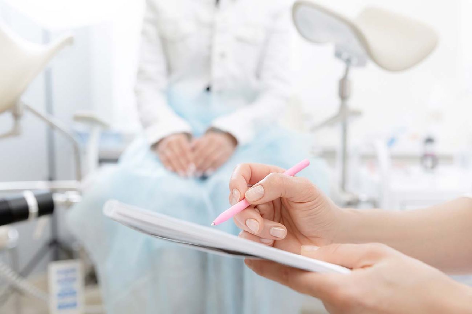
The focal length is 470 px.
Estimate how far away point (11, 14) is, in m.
1.043
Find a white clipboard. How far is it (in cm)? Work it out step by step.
Location: (209, 237)
Edge pixels: (103, 209), (347, 273)
Size in pixels = sqrt((347 - 103)^2 + (273 - 209)^2) = 252 px
Physical size ≈ 25.0 cm
Depth = focal length * physical size / size in pixels = 470 * 25.0 / 252 = 46.6 cm
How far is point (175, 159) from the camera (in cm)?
104.4
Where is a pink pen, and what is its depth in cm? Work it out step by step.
Location: (246, 203)
Edge pixels: (211, 225), (308, 161)
Size in pixels = sqrt((308 - 211)^2 + (225 - 161)^2) = 116 px
Physical size ≈ 13.6 cm
Depth = focal length * physical size / size in pixels = 470 * 13.6 / 116 = 55.1 cm
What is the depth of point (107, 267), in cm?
101.8
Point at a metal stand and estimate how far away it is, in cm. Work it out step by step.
Location: (344, 134)
Edge pixels: (341, 53), (349, 205)
Size in pixels = sqrt((349 - 341)^2 + (205 - 53)^2) = 152 px
Physical size ≈ 37.5 cm
Depth = focal length * physical size / size in pixels = 470 * 37.5 / 152 = 116.0 cm
